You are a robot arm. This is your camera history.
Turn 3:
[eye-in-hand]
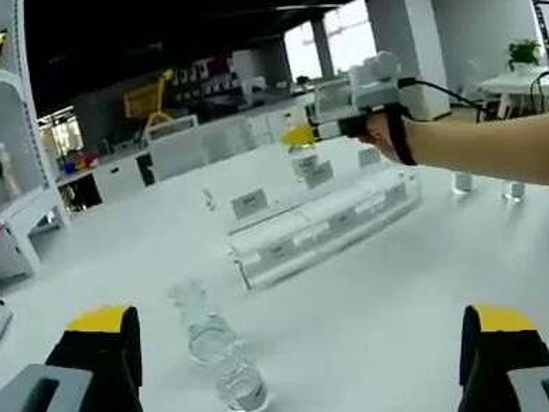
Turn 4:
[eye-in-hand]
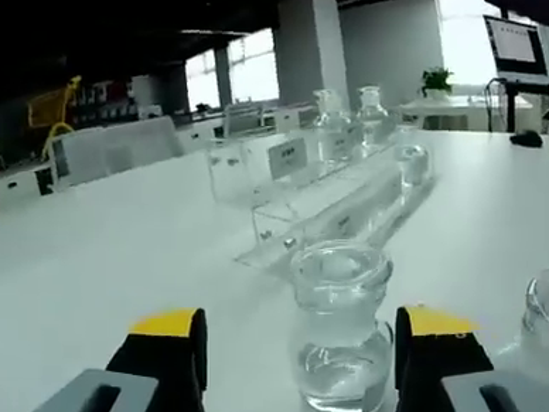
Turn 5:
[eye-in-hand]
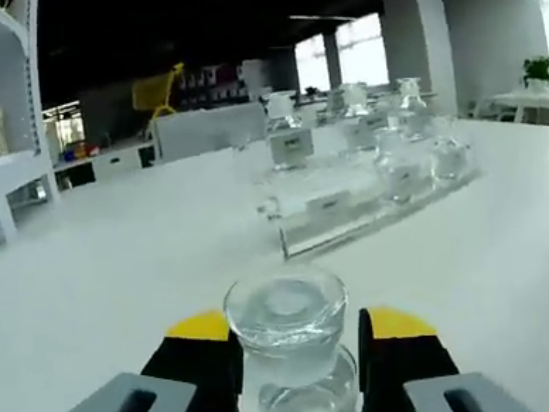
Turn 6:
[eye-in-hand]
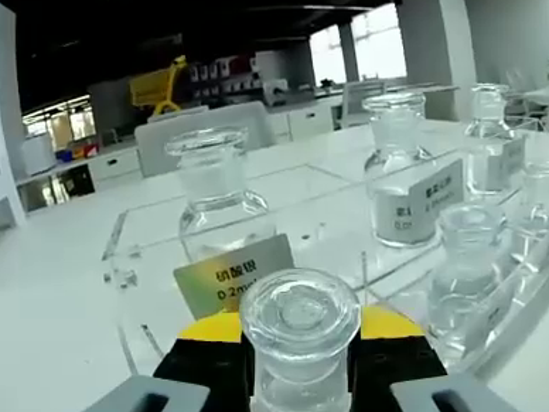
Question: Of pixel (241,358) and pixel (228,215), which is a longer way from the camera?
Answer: pixel (228,215)

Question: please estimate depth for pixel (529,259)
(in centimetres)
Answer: around 14.5 cm

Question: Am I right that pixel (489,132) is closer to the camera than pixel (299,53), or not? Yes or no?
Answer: yes

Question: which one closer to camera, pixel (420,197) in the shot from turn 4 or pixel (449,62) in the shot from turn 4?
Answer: pixel (420,197) in the shot from turn 4

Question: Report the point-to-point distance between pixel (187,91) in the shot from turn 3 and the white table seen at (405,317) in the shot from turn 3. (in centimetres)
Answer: around 521.2 cm

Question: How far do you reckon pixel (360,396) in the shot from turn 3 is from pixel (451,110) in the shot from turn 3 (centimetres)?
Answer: around 500.3 cm

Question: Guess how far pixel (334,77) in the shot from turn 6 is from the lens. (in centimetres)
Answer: around 502.6 cm

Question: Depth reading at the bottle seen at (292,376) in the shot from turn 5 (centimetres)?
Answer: around 9.1 cm

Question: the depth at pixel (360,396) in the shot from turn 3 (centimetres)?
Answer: around 21.9 cm

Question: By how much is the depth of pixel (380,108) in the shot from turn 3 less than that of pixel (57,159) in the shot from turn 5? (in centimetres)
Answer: 175.4 cm

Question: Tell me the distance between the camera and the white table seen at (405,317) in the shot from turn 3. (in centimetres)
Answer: around 28.7 cm

